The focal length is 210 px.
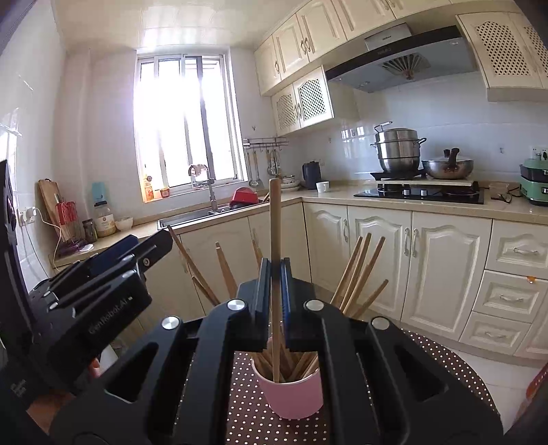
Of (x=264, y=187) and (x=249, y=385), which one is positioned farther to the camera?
(x=264, y=187)

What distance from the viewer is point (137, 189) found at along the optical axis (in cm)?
122.9

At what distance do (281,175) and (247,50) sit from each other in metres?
1.25

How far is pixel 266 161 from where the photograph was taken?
5.932 ft

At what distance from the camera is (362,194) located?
1059mm

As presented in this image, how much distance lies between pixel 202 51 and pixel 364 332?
2.04 meters

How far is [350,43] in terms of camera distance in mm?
795

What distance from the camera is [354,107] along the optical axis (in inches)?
51.40

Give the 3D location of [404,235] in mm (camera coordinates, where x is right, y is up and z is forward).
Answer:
(563, -60, 795)

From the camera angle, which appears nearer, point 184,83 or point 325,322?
point 325,322

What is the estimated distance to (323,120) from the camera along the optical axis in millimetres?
1290

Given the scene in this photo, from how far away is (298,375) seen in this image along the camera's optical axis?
0.637 ft

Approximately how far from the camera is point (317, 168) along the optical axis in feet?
5.24

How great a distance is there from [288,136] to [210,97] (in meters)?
0.79

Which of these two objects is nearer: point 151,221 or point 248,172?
point 151,221

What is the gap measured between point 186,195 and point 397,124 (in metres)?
1.53

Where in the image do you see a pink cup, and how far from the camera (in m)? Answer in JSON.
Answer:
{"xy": [291, 394], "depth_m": 0.155}

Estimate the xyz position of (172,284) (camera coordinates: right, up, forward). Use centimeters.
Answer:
(-54.3, -33.9, 101.4)
